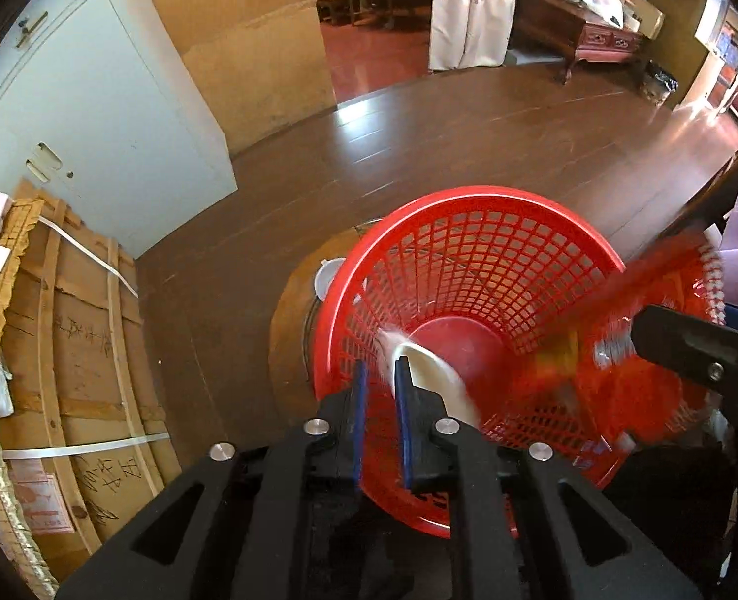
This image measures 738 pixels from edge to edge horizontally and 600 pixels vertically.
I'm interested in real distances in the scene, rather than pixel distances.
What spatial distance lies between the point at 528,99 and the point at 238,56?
4.059 ft

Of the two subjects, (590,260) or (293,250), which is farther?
(293,250)

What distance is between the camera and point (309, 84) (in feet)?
3.406

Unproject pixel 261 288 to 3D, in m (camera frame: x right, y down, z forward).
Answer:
(-0.294, -0.030, 0.793)

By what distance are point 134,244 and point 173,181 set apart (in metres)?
0.293

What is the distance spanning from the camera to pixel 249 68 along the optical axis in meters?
0.840

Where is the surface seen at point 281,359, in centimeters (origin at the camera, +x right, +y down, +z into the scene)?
(-9.8, 6.8, 32.8)

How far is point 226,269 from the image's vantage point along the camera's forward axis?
82.6 cm

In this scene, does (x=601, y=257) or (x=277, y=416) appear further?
(x=277, y=416)

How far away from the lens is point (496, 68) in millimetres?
1154

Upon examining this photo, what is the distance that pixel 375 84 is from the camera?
4.163 ft

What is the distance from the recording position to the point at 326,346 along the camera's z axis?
0.480 feet

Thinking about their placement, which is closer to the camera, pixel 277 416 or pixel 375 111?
pixel 277 416

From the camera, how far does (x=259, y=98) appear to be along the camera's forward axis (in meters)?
0.984

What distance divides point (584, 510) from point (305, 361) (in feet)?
0.997

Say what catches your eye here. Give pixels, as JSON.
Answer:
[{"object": "blurred paper cup", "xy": [429, 370]}, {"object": "red mesh basket", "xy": [478, 291]}]

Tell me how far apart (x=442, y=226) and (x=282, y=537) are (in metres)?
0.193

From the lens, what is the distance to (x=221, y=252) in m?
0.849
